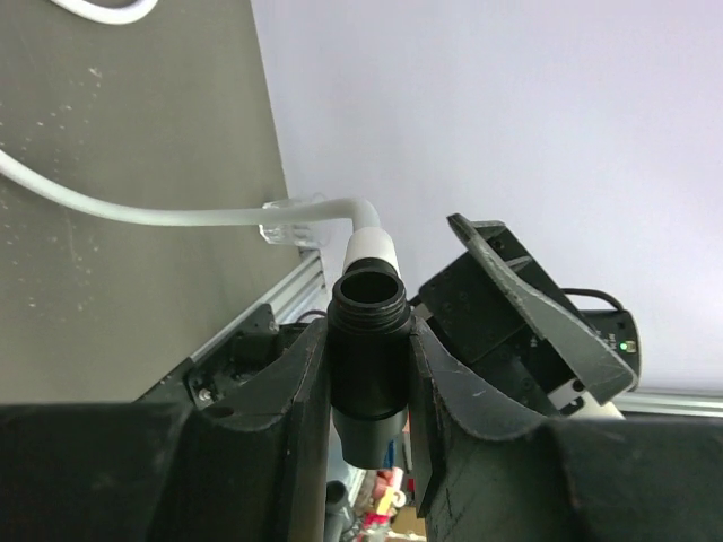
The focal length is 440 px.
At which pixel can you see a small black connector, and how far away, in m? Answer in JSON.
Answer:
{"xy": [367, 351], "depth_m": 0.122}

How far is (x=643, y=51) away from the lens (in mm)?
588

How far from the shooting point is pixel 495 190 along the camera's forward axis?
2.310 ft

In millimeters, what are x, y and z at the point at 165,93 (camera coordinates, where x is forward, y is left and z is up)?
(492, 227, 201)

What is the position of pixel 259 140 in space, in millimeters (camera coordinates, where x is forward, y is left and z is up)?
(678, 166, 202)

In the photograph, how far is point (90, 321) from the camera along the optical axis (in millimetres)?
400

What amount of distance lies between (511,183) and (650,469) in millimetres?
710

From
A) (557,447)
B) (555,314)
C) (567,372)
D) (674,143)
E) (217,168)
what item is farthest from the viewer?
(674,143)

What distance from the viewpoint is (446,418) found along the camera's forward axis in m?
0.073

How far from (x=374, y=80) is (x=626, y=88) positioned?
0.362 m

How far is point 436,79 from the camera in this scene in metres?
0.669

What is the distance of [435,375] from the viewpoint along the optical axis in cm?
9.4

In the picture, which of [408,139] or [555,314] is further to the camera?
[408,139]

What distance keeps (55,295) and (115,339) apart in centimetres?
7.5

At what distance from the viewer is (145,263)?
0.462 meters

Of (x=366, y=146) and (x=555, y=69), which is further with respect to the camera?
(x=366, y=146)

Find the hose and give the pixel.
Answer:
[138, 215]

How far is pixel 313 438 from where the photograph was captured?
0.097 metres

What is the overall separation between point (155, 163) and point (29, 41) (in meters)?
0.148
